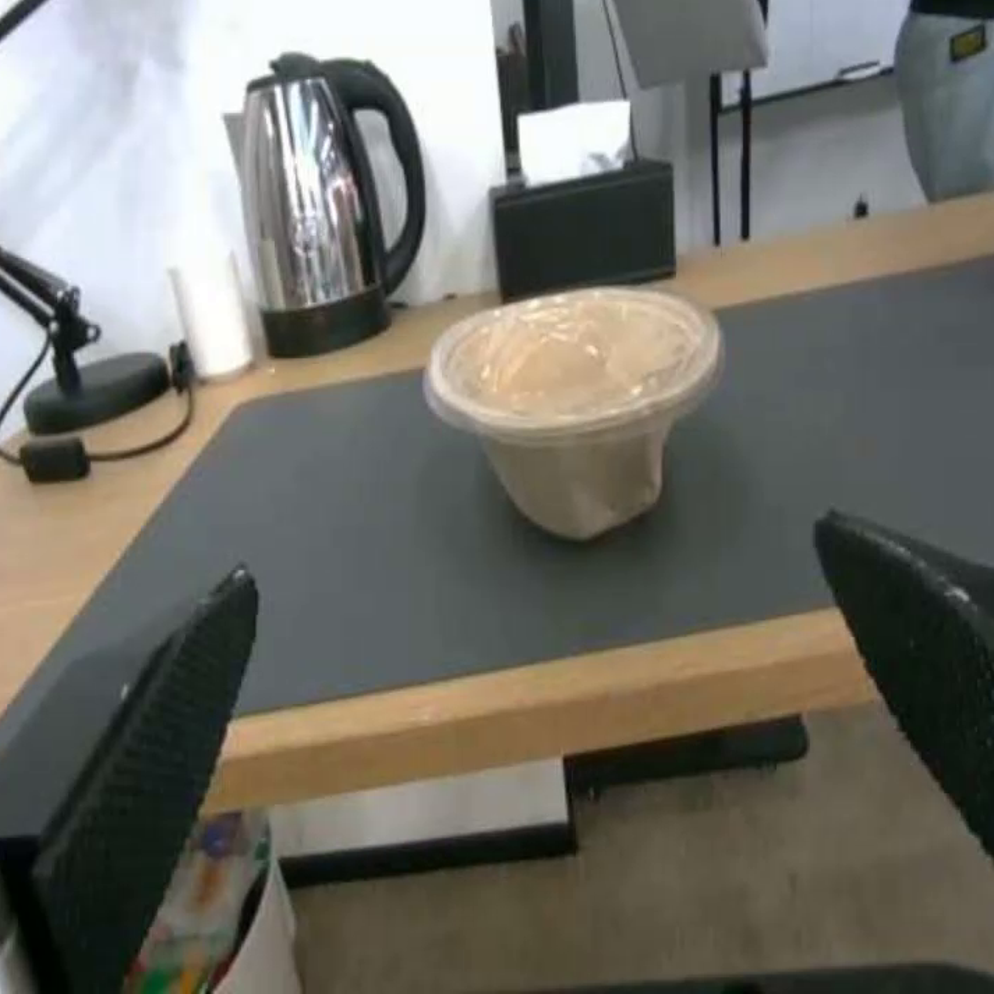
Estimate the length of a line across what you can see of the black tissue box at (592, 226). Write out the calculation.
Actual size ~ 19.4 cm
Edges: (495, 240), (672, 215)
Size in pixels = sqrt((672 - 495)**2 + (240 - 215)**2) = 179 px
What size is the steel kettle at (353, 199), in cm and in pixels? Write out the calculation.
Actual size ~ 19.6 cm
Edges: (245, 210), (424, 192)
Size in pixels = sqrt((424 - 245)**2 + (210 - 192)**2) = 180 px
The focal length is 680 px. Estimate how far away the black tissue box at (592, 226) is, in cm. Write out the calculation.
Depth = focal length * actual size / size in pixels = 680 * 19.4 / 179 = 73.7 cm
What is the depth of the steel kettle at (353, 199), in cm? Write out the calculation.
Depth = focal length * actual size / size in pixels = 680 * 19.6 / 180 = 74.0 cm
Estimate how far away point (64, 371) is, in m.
0.689
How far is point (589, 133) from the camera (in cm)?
76.3
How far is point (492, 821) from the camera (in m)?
1.290
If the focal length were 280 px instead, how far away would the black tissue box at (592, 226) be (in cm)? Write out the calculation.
Depth = focal length * actual size / size in pixels = 280 * 19.4 / 179 = 30.3 cm
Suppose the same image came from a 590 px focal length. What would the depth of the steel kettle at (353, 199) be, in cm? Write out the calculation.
Depth = focal length * actual size / size in pixels = 590 * 19.6 / 180 = 64.2 cm
